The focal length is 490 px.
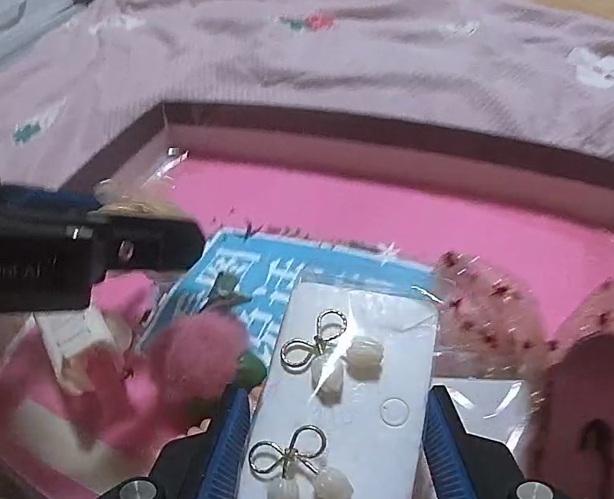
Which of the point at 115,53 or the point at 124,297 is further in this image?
the point at 115,53

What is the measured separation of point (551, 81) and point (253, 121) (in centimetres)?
21.6

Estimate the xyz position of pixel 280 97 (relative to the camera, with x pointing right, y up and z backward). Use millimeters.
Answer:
(-20, 107, -336)

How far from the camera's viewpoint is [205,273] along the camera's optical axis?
23.2 centimetres

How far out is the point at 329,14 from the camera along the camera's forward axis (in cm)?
46.3

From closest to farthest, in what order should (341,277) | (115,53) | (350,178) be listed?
(341,277), (350,178), (115,53)

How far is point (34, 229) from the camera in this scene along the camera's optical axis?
0.316ft

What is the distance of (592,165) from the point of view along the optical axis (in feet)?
0.691

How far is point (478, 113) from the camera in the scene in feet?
0.943

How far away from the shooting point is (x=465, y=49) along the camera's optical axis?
0.356 meters

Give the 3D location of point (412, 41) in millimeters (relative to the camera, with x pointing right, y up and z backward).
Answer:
(87, 177, -382)

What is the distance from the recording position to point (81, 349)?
0.162 meters

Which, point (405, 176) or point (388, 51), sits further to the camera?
point (388, 51)

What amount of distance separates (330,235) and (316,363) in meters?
0.128

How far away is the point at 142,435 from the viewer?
0.176 meters

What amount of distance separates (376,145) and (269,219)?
2.77 inches

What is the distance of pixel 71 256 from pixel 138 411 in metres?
0.103

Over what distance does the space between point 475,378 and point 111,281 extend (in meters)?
0.184

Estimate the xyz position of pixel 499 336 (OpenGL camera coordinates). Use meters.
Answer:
(0.062, -0.028, -0.148)

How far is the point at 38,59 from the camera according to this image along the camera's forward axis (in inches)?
20.27

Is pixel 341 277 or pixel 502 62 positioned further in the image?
pixel 502 62

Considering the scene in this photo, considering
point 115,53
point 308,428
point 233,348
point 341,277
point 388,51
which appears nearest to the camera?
point 308,428

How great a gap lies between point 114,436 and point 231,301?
0.075 meters
